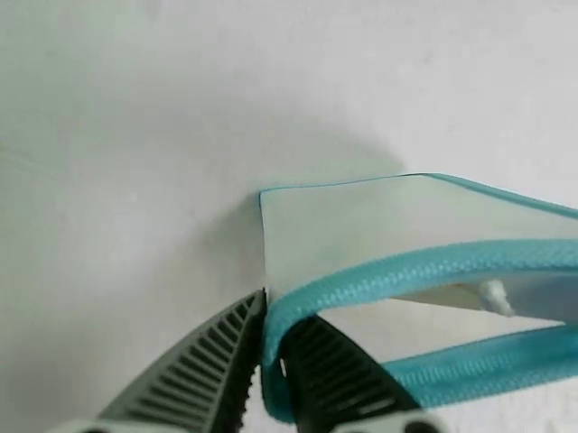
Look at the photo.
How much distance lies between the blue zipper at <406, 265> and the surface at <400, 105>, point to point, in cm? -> 22.1
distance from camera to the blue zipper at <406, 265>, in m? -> 0.111
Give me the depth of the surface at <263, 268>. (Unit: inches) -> 11.4
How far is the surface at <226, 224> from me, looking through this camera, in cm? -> 28.9
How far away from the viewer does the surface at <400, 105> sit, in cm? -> 30.3
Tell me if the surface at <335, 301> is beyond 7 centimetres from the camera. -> yes
